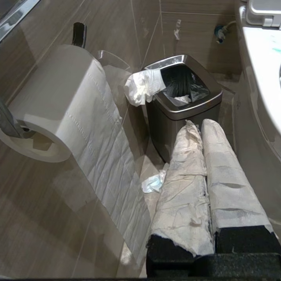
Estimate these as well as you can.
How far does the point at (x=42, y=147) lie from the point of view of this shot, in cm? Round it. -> 24 cm
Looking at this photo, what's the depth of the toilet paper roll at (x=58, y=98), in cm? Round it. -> 23 cm
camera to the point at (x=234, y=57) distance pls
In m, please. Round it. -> 1.08 m
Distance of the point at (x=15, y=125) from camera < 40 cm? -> yep
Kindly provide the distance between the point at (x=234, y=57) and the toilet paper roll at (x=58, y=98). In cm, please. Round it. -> 103 cm
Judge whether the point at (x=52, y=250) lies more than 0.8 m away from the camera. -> nope
